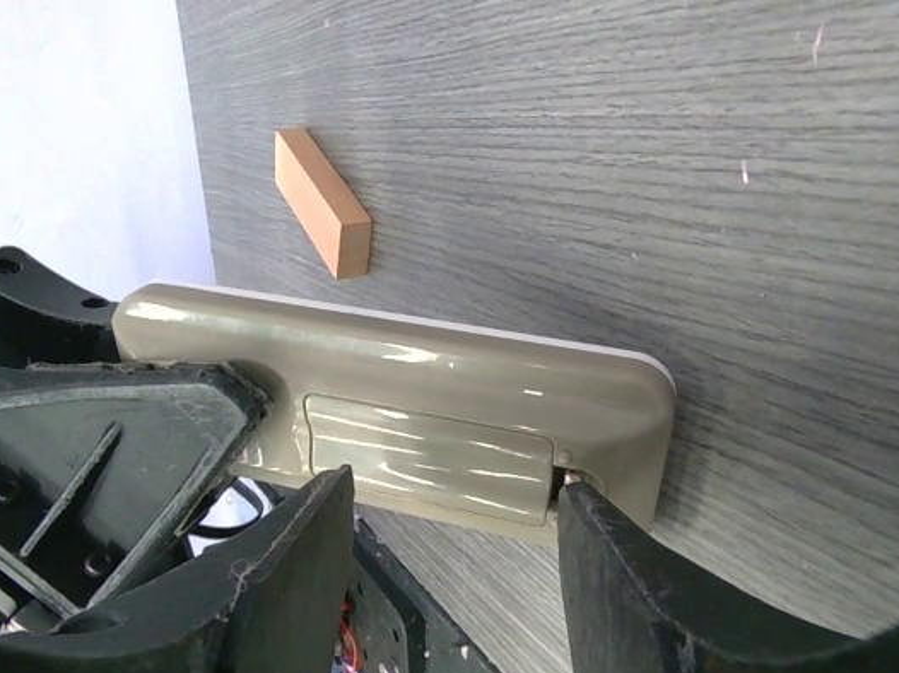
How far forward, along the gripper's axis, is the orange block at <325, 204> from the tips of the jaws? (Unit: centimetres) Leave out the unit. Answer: 15.8
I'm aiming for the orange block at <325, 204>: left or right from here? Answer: left
